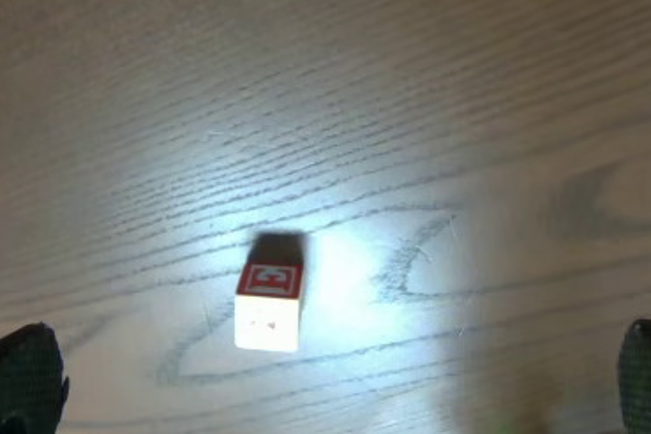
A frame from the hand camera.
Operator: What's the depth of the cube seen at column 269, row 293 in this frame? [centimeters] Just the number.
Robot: 26.6
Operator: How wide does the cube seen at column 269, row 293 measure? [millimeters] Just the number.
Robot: 31
